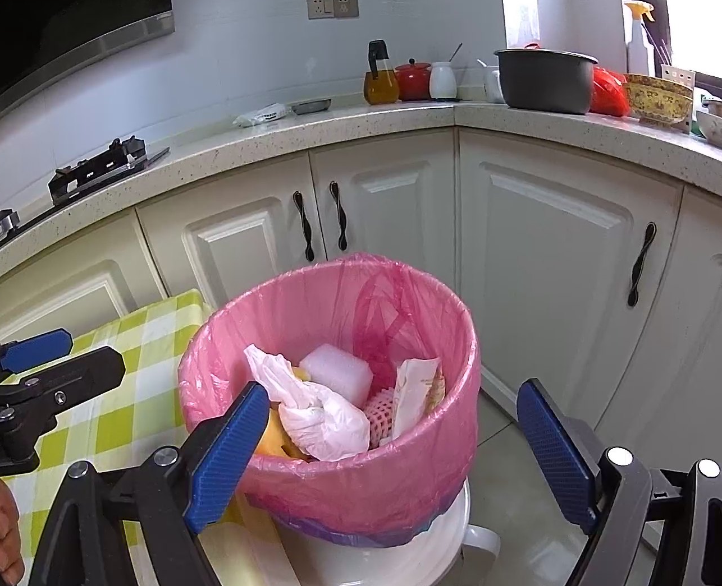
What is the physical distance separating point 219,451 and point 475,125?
2.009 ft

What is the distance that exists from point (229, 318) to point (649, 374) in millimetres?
576

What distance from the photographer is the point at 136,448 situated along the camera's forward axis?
265 millimetres

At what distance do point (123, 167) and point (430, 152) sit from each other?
2.046 ft

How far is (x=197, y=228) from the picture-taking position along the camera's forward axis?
51.1 cm

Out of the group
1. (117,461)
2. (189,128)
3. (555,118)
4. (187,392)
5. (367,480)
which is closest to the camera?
(367,480)

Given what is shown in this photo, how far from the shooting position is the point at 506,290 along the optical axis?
0.66 m

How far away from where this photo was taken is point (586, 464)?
0.211 feet

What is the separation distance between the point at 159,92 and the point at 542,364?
123.9cm

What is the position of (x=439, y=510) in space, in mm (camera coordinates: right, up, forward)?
(58, -173, 230)

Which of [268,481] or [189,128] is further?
[189,128]

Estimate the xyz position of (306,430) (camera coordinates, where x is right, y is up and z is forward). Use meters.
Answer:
(-0.050, -0.122, 0.289)

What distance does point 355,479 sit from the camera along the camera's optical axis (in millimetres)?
168

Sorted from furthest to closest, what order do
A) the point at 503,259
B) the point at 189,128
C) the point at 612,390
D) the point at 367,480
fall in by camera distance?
the point at 189,128
the point at 503,259
the point at 612,390
the point at 367,480

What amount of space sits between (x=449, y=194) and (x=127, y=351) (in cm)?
65.2

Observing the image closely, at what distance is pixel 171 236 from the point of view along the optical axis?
19.42 inches

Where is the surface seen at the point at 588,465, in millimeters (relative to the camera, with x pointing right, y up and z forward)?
(55, -43, 64)

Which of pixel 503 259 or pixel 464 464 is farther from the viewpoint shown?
pixel 503 259

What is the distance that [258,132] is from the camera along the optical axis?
52.8cm

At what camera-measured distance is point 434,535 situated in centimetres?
29.2

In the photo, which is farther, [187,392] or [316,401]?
[316,401]

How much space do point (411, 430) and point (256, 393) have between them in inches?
4.04

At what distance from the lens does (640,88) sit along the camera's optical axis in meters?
0.38
